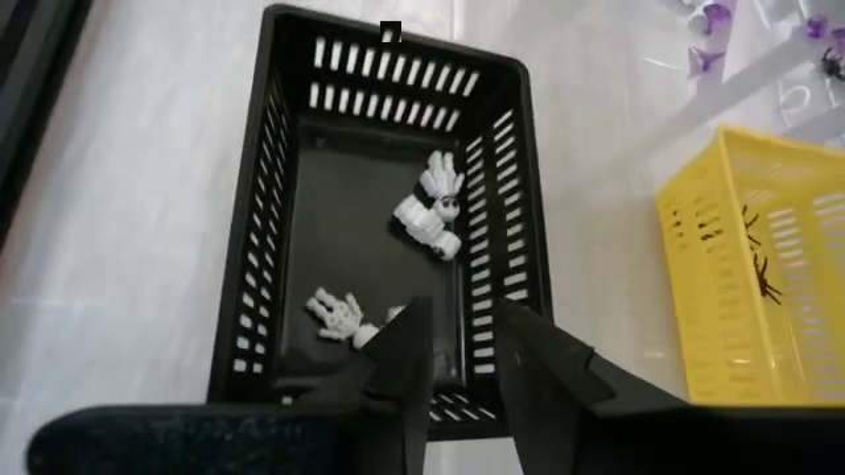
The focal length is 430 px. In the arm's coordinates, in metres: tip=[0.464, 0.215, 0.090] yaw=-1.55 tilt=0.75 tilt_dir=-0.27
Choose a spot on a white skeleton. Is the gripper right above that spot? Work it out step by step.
White skeleton: pixel (441, 182)
Where the gripper would land: (397, 353)
Gap right in the picture ≈ 0.017 m
Gap up in the picture ≈ 0.080 m
Picture right, in the arm's axes = (cos(yaw), sin(yaw)) = (cos(-1.55), sin(-1.55)) = (0.021, -1.000)
Picture up, in the arm's axes = (-sin(yaw), cos(yaw)) = (1.000, 0.021)
Move = gap right × picture right + gap up × picture up = 0.017 × (0.021, -1.000) + 0.080 × (1.000, 0.021) = (0.080, -0.015) m
Goal = tip + move = (0.464, 0.215) + (0.080, -0.015) = (0.544, 0.200) m
Distance to move = √(0.080² + (-0.015)²) = 0.081 m
Lined up (within 0.02 m)? 0.081 ≥ 0.02, so no
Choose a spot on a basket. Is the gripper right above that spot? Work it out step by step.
Basket: pixel (761, 322)
Where the gripper would land: (397, 353)
Gap right in the picture ≈ 0.152 m
Gap up in the picture ≈ 0.012 m
Picture right, in the arm's axes = (cos(yaw), sin(yaw)) = (cos(-1.55), sin(-1.55)) = (0.021, -1.000)
Picture up, in the arm's axes = (-sin(yaw), cos(yaw)) = (1.000, 0.021)
Move = gap right × picture right + gap up × picture up = 0.152 × (0.021, -1.000) + 0.012 × (1.000, 0.021) = (0.015, -0.152) m
Goal = tip + move = (0.464, 0.215) + (0.015, -0.152) = (0.479, 0.063) m
Distance to move = √(0.015² + (-0.152)²) = 0.153 m
Lined up (within 0.02 m)? 0.153 ≥ 0.02, so no
